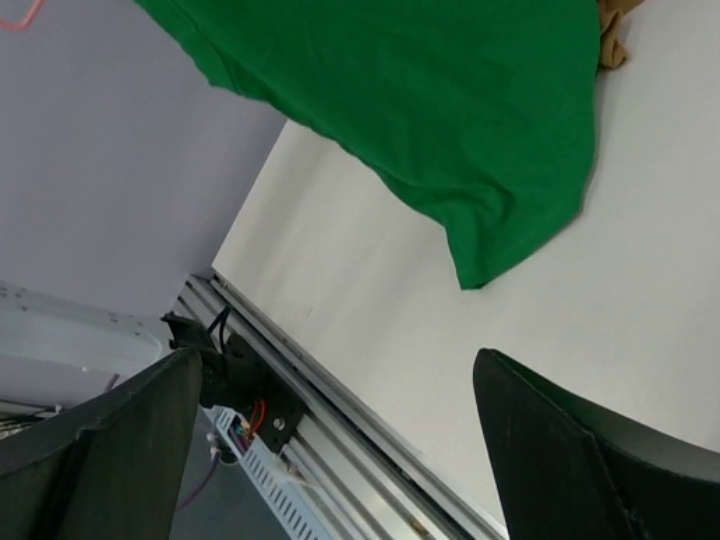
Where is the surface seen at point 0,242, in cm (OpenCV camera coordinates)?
(-50.5, -3.9, 74.7)

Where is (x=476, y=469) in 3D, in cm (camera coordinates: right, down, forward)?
(9.9, 17.0, 46.2)

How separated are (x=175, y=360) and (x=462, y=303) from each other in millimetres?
429

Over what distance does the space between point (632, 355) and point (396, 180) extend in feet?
0.800

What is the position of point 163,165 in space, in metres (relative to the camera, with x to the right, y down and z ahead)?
(-0.304, -0.162, 0.840)

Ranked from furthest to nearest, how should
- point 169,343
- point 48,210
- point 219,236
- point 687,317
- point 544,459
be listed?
point 219,236 > point 48,210 > point 169,343 > point 687,317 > point 544,459

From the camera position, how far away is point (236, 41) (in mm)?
368

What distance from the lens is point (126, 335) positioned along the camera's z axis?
546 millimetres

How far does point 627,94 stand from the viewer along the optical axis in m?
0.488

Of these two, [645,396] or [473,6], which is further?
[473,6]

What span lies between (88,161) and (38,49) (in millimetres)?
154

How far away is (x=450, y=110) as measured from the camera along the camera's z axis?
47.9 centimetres

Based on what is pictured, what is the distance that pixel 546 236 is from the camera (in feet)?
1.601

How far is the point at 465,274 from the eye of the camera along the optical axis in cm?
51.6

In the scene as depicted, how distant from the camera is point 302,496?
58.3cm

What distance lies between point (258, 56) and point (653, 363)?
14.07 inches

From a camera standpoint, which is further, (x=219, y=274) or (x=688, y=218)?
(x=219, y=274)

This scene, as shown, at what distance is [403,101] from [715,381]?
31.0cm

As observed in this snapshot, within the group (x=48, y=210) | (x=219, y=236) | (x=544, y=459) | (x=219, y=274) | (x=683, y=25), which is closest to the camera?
(x=544, y=459)

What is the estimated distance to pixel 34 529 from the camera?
66mm

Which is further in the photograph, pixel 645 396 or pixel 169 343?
pixel 169 343

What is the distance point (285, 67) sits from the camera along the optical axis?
396 millimetres

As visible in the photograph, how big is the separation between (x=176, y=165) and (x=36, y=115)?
0.202 m
